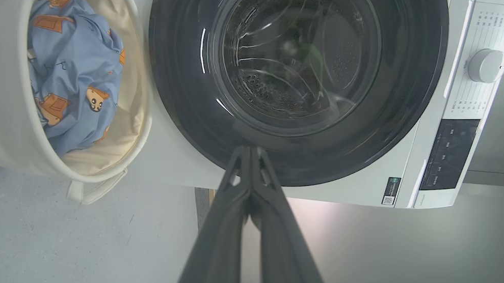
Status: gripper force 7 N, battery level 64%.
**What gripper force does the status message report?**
The reported gripper force is 7 N.

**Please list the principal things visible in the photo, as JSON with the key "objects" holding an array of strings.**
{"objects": ["front-loading washing machine", "laundry basket", "blue printed fabric", "gripper"]}

**Looking at the white dial at <485, 65>, how wide is it in cm? A rough figure will do. Don't use digits.**
six centimetres

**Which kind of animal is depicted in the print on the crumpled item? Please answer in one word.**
Bear

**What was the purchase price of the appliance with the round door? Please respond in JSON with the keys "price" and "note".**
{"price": null, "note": "The purchase price cannot be determined from the photo."}

